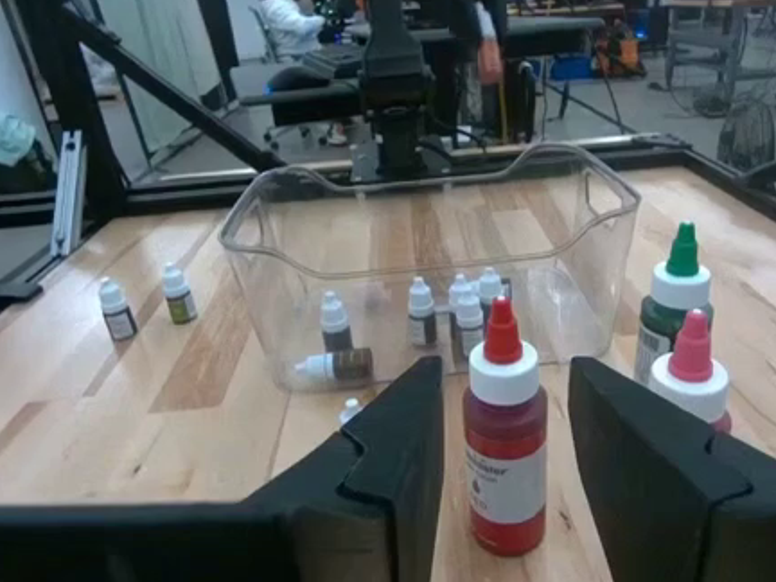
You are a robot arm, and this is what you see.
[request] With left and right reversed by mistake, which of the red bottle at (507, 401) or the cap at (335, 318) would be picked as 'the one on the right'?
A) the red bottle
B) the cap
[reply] B
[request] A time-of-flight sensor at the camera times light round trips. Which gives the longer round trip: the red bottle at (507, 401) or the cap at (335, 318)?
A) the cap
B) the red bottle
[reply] A
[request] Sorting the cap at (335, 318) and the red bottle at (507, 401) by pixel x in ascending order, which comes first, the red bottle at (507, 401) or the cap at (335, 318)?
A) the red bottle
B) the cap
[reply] B
